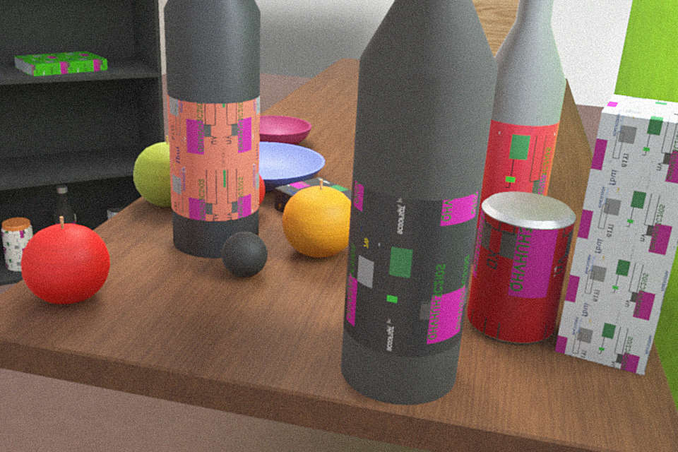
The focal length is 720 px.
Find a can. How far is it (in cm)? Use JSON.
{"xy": [520, 267], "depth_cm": 56.0}
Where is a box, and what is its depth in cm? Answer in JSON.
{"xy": [624, 236], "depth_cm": 52.9}
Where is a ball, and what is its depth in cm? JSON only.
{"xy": [244, 254], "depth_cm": 65.3}
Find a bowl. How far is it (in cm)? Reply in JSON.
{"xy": [283, 128], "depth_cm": 111.9}
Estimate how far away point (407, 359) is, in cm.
49.4
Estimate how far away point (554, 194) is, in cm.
94.0
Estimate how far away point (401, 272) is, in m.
0.469
